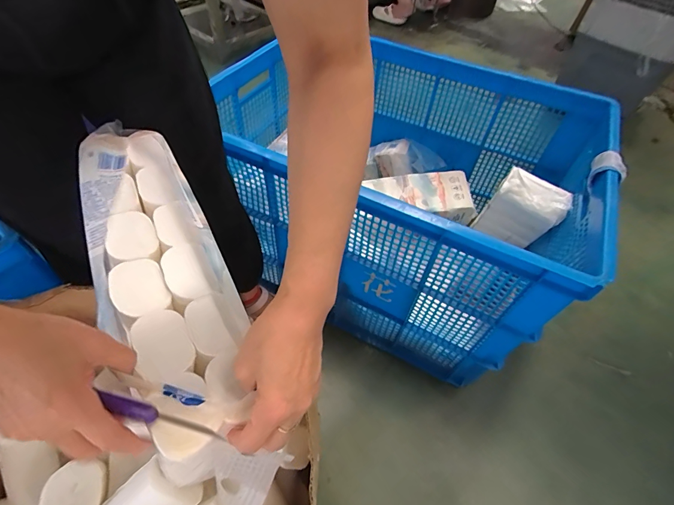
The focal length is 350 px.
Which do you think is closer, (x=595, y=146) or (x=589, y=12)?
(x=595, y=146)

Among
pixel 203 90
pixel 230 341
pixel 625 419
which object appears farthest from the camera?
pixel 625 419

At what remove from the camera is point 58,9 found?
327mm

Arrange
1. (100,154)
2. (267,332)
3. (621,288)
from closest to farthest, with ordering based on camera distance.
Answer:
(267,332)
(100,154)
(621,288)

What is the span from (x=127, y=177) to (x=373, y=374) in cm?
70.9

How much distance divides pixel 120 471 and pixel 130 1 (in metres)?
0.506

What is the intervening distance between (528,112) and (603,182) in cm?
31.7

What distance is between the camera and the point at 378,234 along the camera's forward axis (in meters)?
0.626

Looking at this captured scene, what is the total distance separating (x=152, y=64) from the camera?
1.322 ft

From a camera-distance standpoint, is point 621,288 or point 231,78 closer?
point 231,78

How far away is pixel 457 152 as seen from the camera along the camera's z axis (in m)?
0.964

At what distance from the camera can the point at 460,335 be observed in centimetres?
71.5

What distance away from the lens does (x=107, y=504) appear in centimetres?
34.7

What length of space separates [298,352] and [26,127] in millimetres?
393

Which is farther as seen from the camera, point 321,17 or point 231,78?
point 231,78

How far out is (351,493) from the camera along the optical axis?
0.740m

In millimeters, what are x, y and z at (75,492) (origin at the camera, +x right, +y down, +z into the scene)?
(-261, 240, 351)

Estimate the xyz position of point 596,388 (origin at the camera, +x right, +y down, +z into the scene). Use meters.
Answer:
(0.622, 0.325, 0.845)

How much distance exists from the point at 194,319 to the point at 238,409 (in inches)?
3.68

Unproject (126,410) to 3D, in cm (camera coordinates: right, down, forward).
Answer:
(-15.5, 11.6, 25.9)

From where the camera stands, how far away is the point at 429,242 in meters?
0.581

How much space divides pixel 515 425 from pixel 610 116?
68.2 centimetres

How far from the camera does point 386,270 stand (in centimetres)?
69.5
